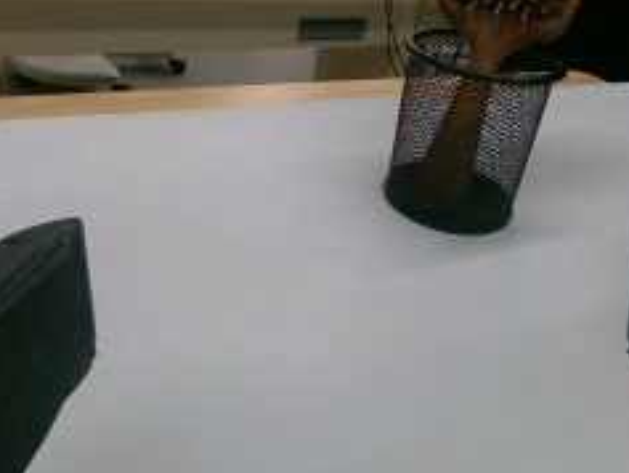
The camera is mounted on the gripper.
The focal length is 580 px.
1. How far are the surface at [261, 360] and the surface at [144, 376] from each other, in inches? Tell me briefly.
About 1.9 in apart.
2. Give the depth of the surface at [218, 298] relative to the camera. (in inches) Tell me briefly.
10.7 in, roughly.
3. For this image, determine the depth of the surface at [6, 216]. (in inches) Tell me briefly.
11.9 in from the camera.
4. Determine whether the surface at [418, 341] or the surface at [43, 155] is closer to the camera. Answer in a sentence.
The surface at [418, 341] is closest.
